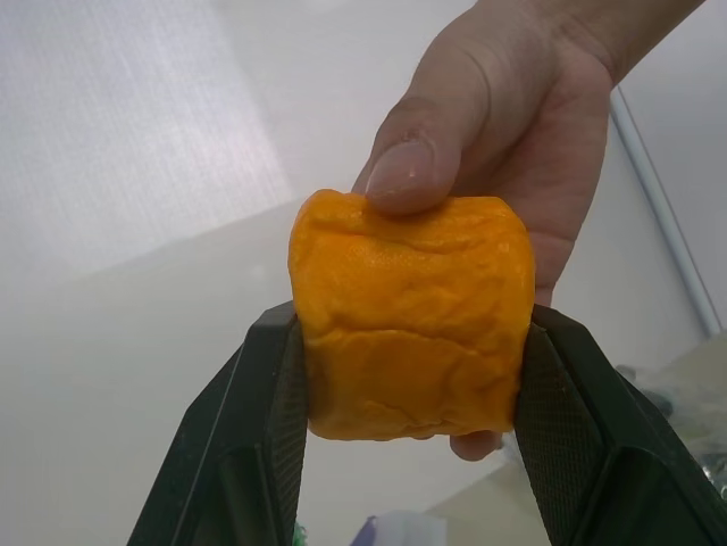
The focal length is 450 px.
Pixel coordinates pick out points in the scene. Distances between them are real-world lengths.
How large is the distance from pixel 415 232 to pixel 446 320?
19 mm

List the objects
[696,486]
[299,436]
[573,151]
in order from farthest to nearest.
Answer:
[573,151]
[299,436]
[696,486]

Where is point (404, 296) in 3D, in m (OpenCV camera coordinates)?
(0.008, 0.004, 0.086)

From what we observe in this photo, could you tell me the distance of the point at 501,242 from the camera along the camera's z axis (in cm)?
8.8

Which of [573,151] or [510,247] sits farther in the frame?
[573,151]

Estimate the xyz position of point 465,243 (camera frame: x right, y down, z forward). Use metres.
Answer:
(0.020, -0.006, 0.089)

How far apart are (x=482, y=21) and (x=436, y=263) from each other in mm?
91

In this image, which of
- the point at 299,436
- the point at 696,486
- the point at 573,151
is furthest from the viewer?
the point at 573,151

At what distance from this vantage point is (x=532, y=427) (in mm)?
83

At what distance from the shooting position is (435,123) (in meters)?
0.092

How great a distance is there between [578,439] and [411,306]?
1.39 inches

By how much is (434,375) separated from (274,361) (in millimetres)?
33

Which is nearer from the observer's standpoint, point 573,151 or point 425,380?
point 425,380

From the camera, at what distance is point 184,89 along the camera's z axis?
2.067ft

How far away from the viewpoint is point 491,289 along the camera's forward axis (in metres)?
0.085

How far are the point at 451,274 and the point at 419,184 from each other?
19 millimetres

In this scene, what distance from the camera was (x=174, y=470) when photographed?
0.200 ft

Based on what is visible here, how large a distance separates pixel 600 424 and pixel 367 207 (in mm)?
56

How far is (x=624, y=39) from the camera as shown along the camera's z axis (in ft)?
0.526

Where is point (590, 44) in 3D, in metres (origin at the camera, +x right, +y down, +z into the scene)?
(0.078, -0.079, 0.153)

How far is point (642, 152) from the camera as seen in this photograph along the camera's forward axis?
0.884m

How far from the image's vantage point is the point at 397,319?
8.5 centimetres

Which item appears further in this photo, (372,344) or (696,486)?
(372,344)
